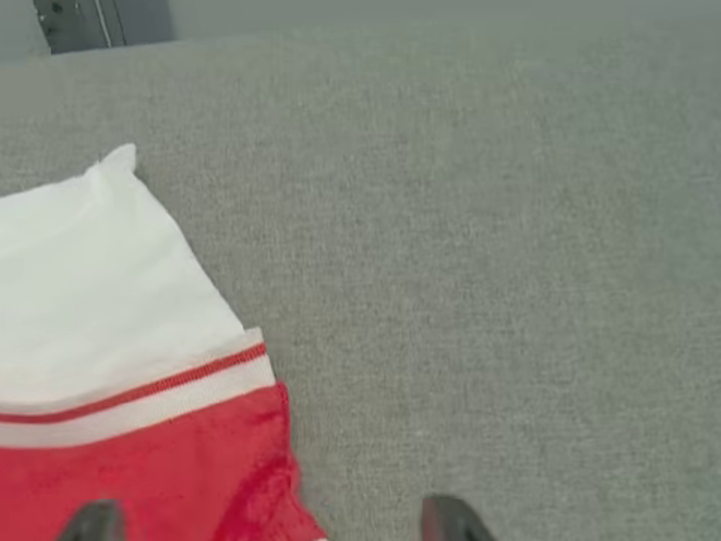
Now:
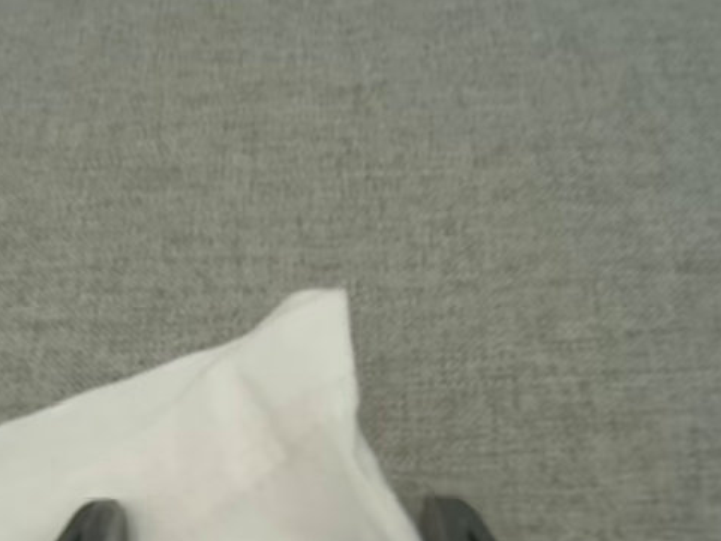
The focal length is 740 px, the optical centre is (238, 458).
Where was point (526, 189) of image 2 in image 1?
[226, 113]
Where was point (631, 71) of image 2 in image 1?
[275, 71]
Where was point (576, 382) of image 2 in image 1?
[237, 169]
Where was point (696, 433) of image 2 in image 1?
[280, 180]
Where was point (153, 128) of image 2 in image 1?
[80, 106]
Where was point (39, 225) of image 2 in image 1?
[34, 140]
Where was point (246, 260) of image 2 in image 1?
[115, 143]
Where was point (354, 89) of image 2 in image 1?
[162, 87]
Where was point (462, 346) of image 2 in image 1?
[195, 162]
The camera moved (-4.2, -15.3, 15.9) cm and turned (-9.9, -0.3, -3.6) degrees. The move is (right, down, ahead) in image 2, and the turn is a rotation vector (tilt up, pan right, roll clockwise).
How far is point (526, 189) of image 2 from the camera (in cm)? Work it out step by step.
Same point in image 1: (226, 113)
Lens distortion: small
Without the rotation = (226, 113) rotated by (9.9, 0.3, 3.6) degrees = (257, -58)
Parallax in x = 257 − 526 = -269 px
Pixels from centre = 257 − 238 = 19 px
Depth = (focal length × move right − pixels from centre × move ahead) / parallax = (740 × (-4.2) − 19 × 15.9) / (-269) = (-3108 − 302.1) / (-269) = -3410.1 / (-269) = 12.7 cm
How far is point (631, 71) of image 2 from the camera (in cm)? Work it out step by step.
Same point in image 1: (275, 71)
Lens distortion: too large to triangulate
Estimated depth ≈ 13.2 cm
